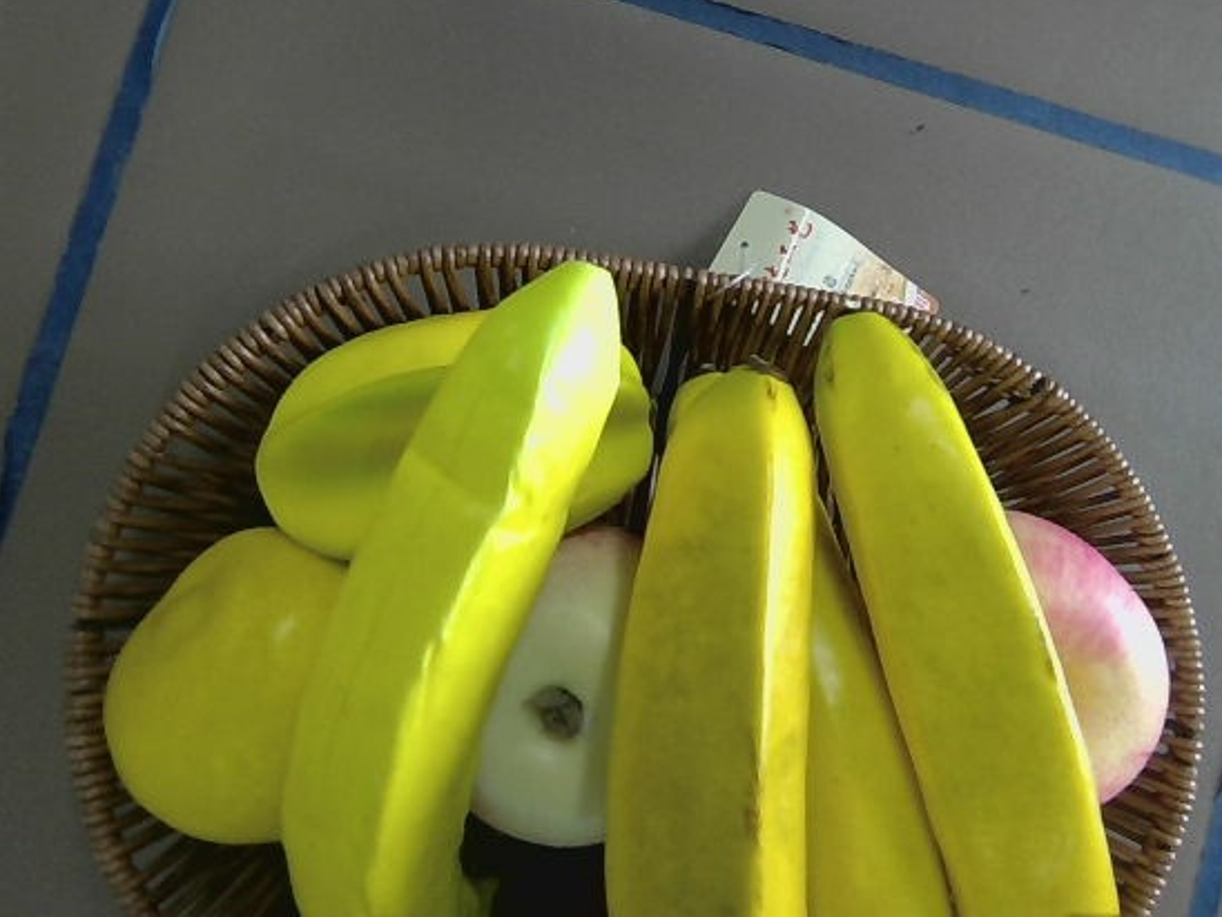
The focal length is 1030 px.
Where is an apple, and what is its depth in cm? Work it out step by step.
Location: (540, 784)
Endpoints: (534, 842), (573, 534)
Apparent span = √((573 − 534)² + (842 − 534)²) = 310 px
Actual span ≈ 7.4 cm
Distance from the camera = focal length × actual span ÷ apparent span = 1030 × 7.4 ÷ 310 = 24.6 cm
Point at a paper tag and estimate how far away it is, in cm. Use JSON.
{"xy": [783, 242], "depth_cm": 32.9}
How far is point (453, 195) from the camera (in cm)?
32.9
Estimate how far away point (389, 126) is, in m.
0.328
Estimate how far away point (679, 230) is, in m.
0.335
